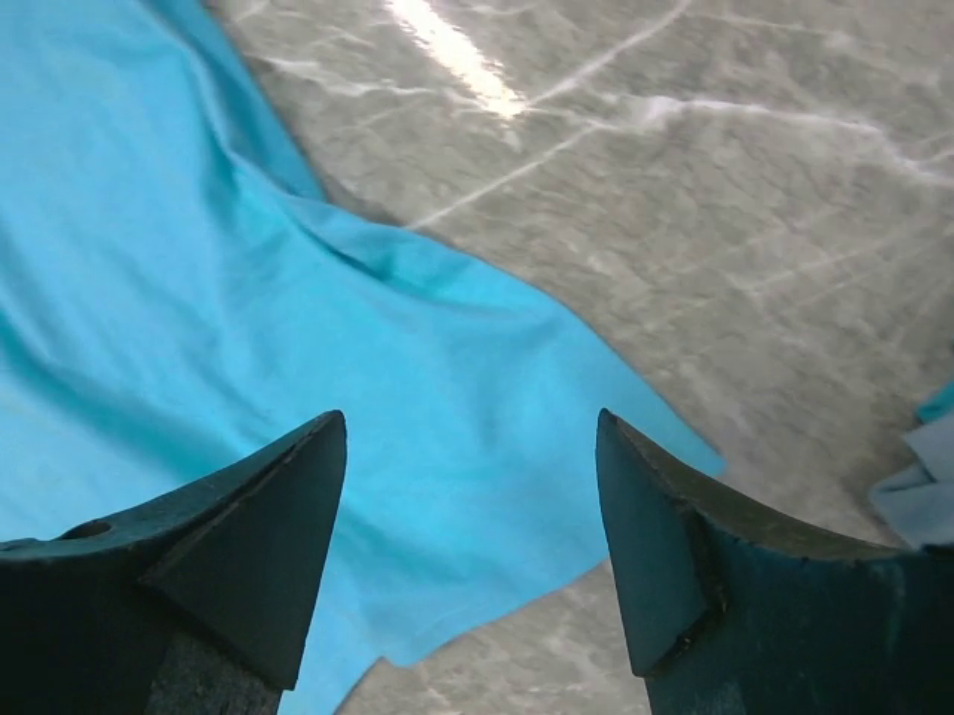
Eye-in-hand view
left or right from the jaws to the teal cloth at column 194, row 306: left
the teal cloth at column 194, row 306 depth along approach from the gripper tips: 104 millimeters
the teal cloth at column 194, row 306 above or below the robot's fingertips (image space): above
